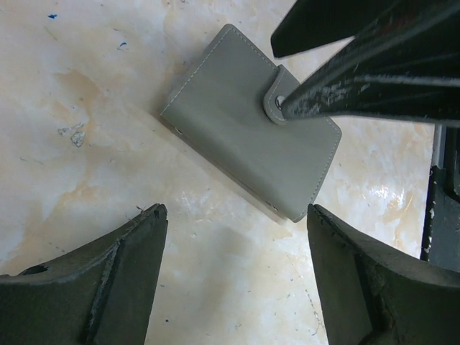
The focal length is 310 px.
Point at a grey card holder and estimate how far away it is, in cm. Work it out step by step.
Location: (274, 151)
Endpoints: (190, 68), (325, 175)
Size in pixels = sqrt((325 - 190)**2 + (175 - 68)**2) = 172 px
Physical size ~ 10.6 cm
Depth = focal length * physical size / size in pixels = 310 * 10.6 / 172 = 19.1 cm
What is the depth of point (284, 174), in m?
0.186
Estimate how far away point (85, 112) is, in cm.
15.2
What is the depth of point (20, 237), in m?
0.129
